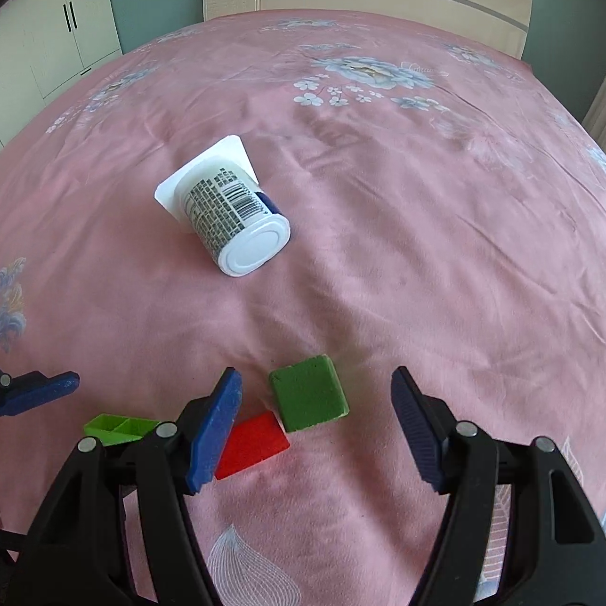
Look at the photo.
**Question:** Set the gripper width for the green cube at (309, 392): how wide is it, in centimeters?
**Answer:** 2.9

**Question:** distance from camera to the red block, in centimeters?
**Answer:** 12.0

